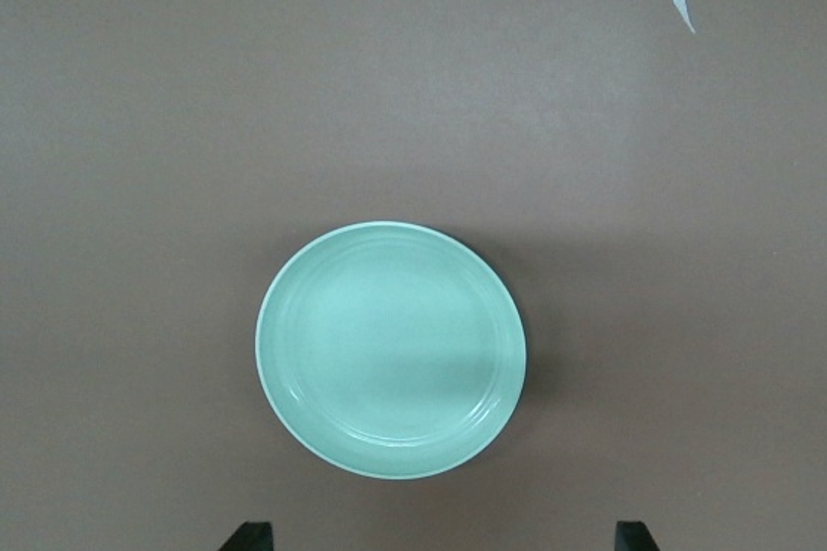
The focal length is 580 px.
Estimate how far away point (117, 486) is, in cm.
48.1
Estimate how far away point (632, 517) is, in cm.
48.0
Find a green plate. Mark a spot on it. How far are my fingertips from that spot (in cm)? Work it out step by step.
Where the fingertips would meet: pixel (446, 534), depth: about 16.4 cm
Green plate: pixel (393, 354), depth: about 44.3 cm
Forward = object depth - fingertip depth = 44.3 - 16.4 = 27.9 cm
Right of the fingertips: about -5.8 cm
Down from the fingertips: about -3.3 cm
Total distance = sqrt(forward^2 + right^2 + down^2) = sqrt(27.9^2 + (-5.8)^2 + (-3.3)^2) = 28.7 cm
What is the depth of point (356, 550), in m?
0.493
